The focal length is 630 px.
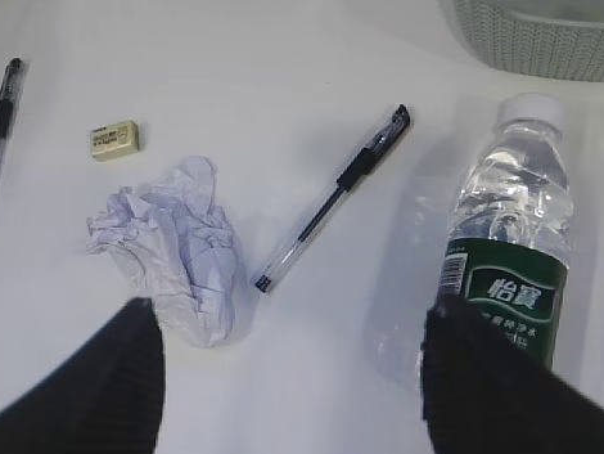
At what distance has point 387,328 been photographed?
37.2cm

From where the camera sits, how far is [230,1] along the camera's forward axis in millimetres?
477

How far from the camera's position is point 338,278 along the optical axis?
0.389m

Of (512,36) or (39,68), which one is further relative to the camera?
(39,68)

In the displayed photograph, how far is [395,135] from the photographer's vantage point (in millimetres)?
403

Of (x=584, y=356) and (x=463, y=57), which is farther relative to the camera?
(x=463, y=57)

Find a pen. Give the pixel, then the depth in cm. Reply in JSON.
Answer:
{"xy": [337, 197], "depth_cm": 40.1}

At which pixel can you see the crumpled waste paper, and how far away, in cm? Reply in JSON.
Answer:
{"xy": [177, 246], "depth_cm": 36.4}

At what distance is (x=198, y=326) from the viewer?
37.3 cm

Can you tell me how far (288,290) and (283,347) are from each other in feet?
0.114

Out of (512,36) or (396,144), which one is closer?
(512,36)

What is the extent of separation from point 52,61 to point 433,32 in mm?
301

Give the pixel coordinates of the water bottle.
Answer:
[505,233]

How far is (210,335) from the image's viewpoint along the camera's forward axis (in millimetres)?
376

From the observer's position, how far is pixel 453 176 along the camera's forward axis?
0.392 m

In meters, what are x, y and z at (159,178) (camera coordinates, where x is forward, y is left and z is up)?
(0.440, 0.100, 0.034)

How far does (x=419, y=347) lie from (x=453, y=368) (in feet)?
0.884

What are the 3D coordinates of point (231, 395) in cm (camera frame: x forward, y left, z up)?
(38.1, 4.1, -9.9)

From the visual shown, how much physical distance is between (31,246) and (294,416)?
0.733 ft

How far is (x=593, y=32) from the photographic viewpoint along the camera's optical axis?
0.323 metres

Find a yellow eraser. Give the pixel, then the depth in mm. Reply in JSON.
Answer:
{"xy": [113, 140], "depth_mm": 447}
